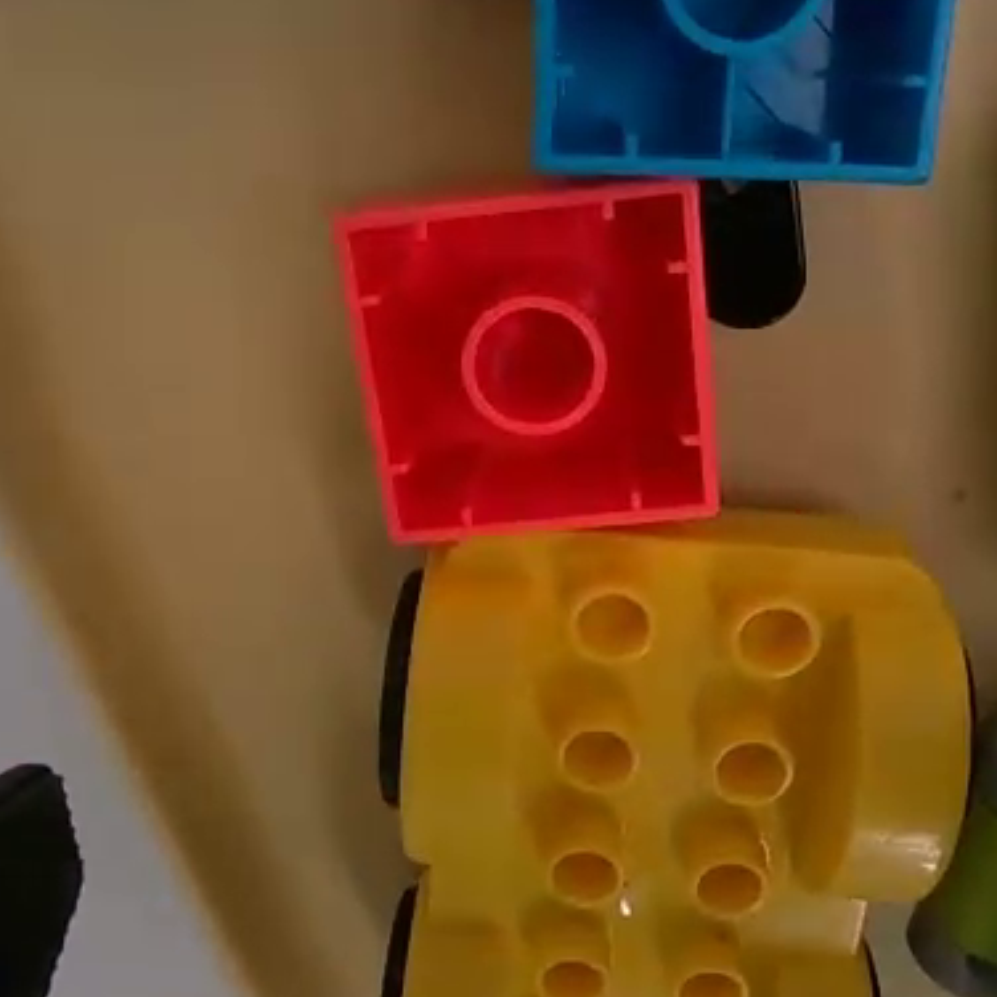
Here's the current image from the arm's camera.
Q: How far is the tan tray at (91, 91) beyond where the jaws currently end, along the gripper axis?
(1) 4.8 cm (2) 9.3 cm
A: 1
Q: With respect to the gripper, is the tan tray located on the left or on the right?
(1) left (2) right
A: 1
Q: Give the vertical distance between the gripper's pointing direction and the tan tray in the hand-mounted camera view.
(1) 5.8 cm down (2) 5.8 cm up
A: 2
